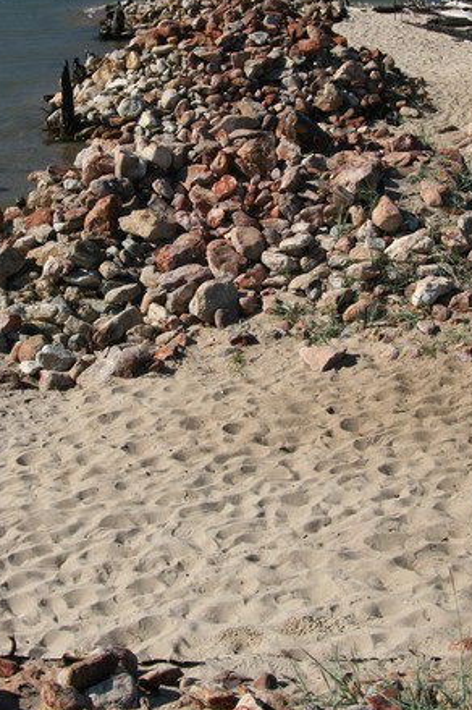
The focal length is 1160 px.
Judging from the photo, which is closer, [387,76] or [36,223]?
[36,223]

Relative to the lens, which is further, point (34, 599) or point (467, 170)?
point (467, 170)

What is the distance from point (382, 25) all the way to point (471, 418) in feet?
44.8

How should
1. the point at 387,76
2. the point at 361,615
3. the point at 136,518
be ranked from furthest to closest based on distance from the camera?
the point at 387,76 > the point at 136,518 > the point at 361,615

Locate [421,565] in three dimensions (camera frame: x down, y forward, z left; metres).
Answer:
(0.93, 5.27, -0.83)

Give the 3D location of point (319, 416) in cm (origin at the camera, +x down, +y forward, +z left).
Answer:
(36, 686, -49)

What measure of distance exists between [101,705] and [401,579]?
159 centimetres

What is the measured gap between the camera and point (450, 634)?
4.62m

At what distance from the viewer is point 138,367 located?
25.0 feet

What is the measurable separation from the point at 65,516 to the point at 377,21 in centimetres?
1516

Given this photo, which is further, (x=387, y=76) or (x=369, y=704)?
(x=387, y=76)

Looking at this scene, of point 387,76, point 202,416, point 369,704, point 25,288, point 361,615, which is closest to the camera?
point 369,704

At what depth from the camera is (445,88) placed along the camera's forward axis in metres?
14.3

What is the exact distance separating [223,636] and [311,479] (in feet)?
5.16

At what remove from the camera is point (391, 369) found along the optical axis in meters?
7.27

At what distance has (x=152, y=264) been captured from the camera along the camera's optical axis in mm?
8865

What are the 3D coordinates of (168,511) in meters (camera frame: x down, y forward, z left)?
(0.79, 5.97, 0.34)

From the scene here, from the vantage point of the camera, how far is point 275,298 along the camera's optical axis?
8.18 m

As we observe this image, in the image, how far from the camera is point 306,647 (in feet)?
15.1

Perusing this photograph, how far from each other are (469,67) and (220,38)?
4.13 meters

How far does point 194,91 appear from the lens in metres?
12.0

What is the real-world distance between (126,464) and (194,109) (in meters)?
5.92

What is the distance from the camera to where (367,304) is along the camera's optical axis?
25.7 feet
